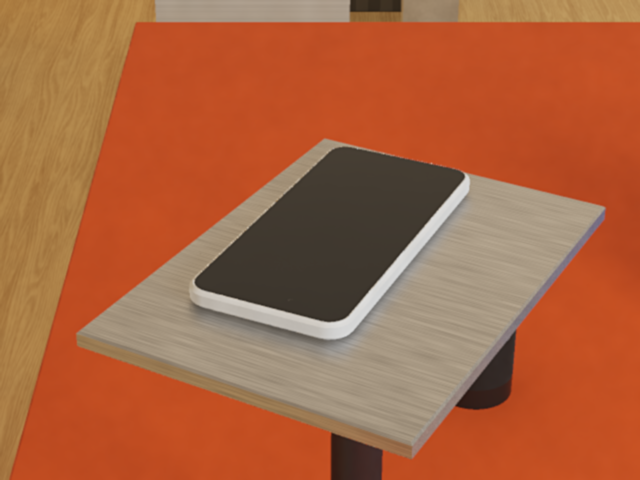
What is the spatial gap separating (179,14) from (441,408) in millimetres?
1667

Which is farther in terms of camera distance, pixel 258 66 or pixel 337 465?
pixel 258 66

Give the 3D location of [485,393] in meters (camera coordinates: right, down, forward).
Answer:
(0.105, 0.098, 0.931)

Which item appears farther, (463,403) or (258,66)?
(258,66)

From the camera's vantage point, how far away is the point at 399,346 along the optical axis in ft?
1.905

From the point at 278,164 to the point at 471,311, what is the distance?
0.651 m

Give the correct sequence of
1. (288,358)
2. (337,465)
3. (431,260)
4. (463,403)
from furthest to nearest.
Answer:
(463,403) > (337,465) > (431,260) > (288,358)

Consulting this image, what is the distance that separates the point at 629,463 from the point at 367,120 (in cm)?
51.3

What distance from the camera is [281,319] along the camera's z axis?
587 millimetres

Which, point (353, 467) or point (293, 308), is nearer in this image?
point (293, 308)

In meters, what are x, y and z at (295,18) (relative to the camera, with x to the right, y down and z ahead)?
(-0.036, -0.326, 2.150)

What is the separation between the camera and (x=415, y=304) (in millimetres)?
608

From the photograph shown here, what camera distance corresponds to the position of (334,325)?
58.0 centimetres

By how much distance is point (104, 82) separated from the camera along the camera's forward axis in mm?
3006

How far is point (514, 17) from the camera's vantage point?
10.940ft

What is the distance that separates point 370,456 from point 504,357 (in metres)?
0.267

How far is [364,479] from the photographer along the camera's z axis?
680 millimetres

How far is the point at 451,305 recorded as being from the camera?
0.607 meters

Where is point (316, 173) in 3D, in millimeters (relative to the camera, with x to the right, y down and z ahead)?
(-2, -32, 693)

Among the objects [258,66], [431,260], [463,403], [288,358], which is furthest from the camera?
[258,66]

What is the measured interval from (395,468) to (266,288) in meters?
0.313

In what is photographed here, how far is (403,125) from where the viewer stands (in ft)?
4.290

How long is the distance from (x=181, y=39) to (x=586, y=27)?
41.9 centimetres
